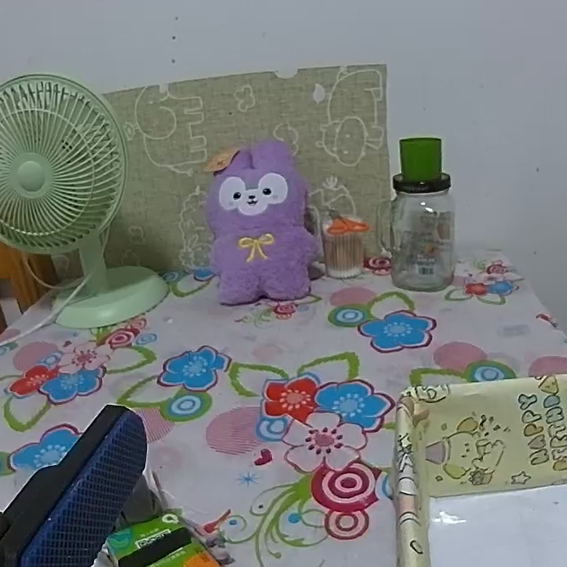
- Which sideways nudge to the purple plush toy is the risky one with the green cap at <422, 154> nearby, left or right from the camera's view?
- right
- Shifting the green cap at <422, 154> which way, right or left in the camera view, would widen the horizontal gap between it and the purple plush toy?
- right
